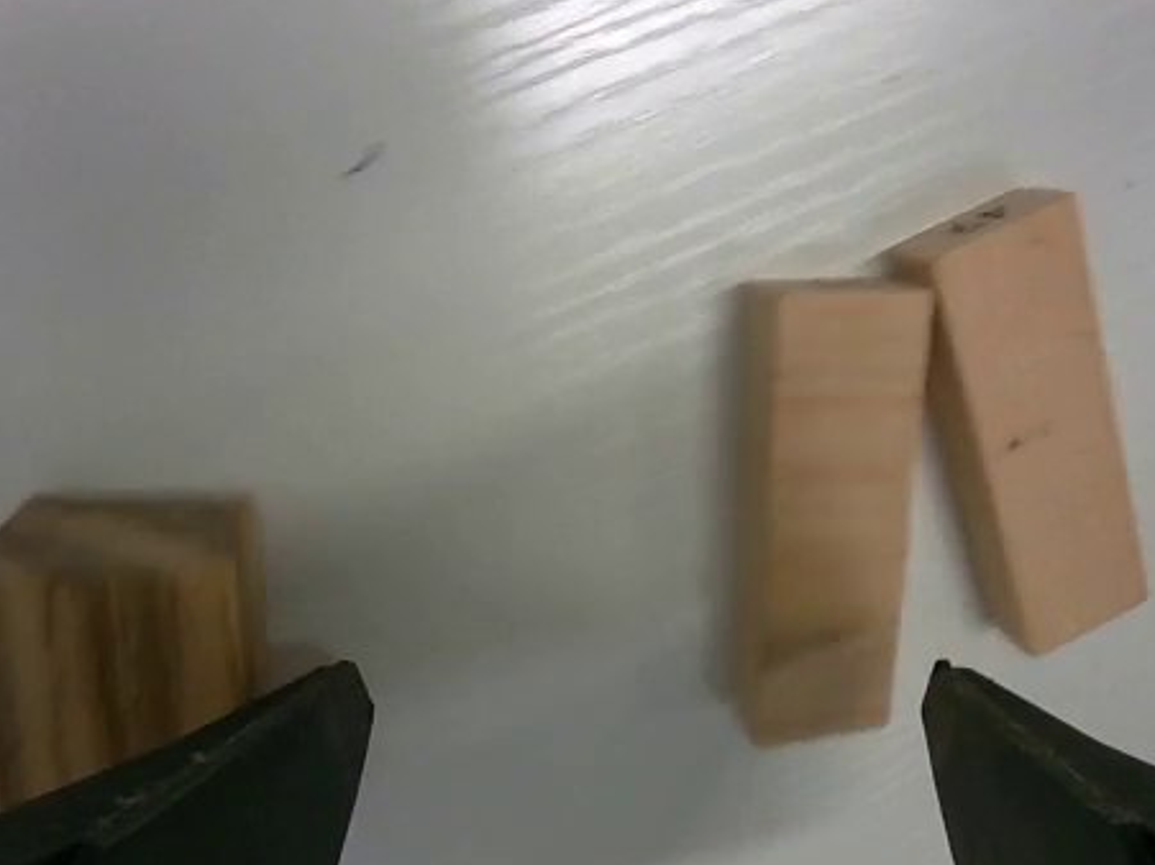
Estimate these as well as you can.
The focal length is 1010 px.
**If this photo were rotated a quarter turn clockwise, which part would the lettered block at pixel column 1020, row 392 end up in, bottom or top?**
bottom

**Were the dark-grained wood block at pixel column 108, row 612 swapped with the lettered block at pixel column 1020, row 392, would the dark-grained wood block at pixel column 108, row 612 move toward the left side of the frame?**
no

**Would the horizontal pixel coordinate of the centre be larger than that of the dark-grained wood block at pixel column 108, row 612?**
yes

